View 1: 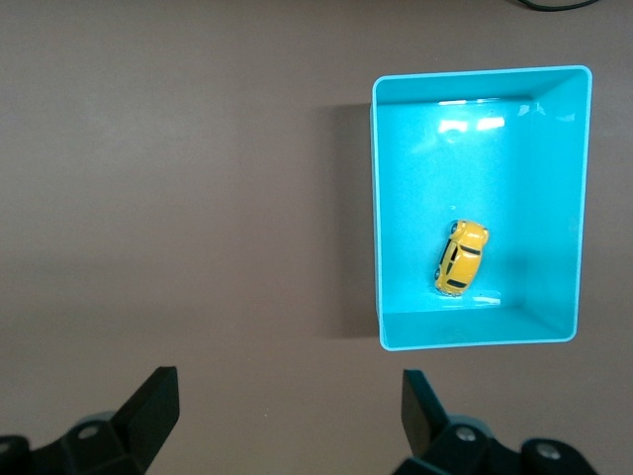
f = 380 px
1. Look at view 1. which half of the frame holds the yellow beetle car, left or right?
right
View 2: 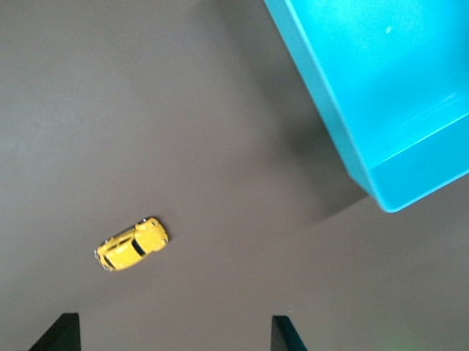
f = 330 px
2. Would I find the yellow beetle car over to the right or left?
left
